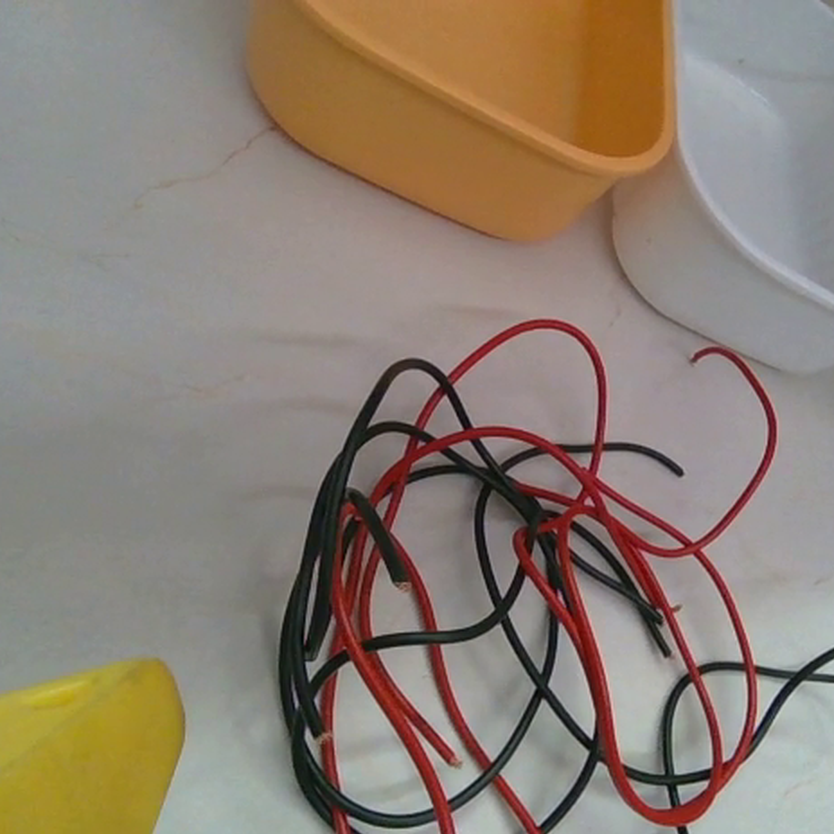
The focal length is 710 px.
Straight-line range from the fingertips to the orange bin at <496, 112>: 19.0 centimetres.
